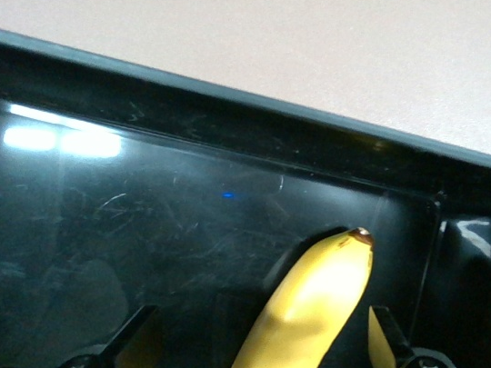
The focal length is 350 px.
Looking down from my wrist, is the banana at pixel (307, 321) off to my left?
Nope

